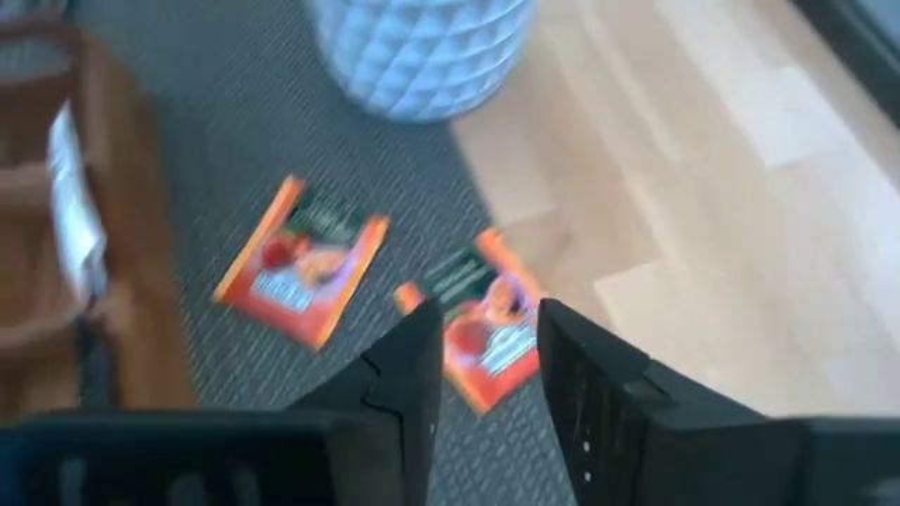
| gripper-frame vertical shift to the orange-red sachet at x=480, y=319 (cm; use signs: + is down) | 6.1 |
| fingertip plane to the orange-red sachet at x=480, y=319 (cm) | 11.6 |
